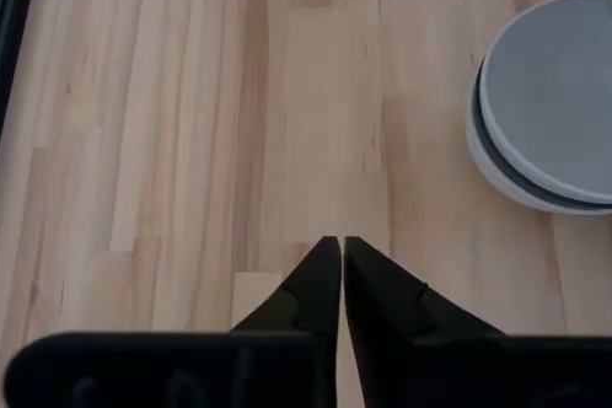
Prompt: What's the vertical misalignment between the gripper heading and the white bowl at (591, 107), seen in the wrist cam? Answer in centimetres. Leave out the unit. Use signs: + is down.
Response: -1.4

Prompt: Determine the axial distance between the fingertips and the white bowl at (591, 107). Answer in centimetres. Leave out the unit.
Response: 19.6

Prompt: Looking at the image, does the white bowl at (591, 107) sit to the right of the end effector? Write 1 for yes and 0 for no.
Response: 1

